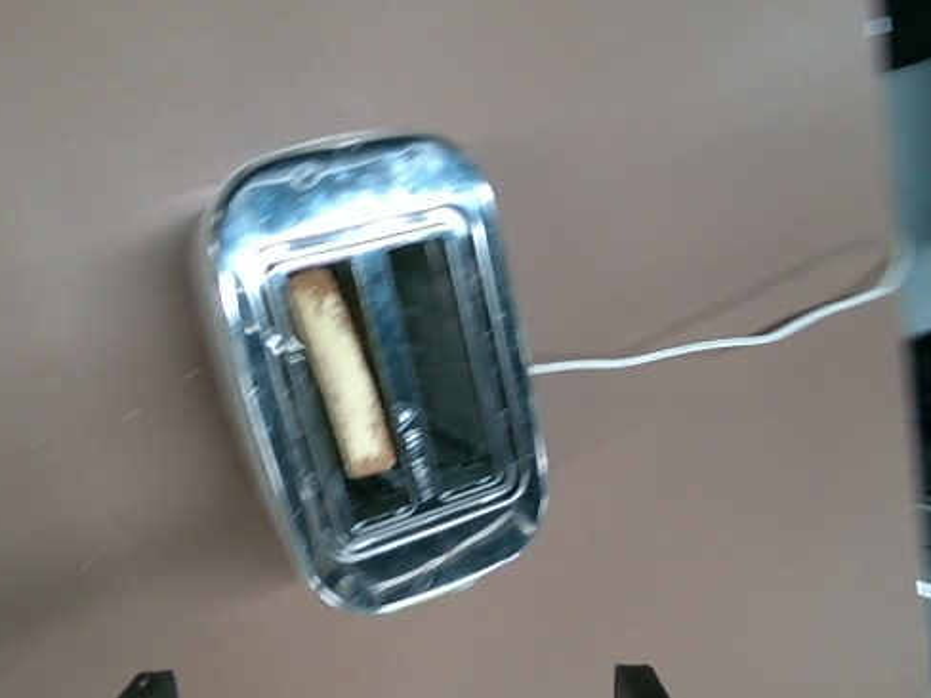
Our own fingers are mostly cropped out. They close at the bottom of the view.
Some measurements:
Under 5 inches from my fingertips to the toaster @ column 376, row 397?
no
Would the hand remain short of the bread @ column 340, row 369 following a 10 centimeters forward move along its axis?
yes
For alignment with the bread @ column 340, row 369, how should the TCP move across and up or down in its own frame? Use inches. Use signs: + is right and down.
(-1.6, -2.2)
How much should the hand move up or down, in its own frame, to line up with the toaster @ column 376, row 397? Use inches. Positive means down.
-1.6
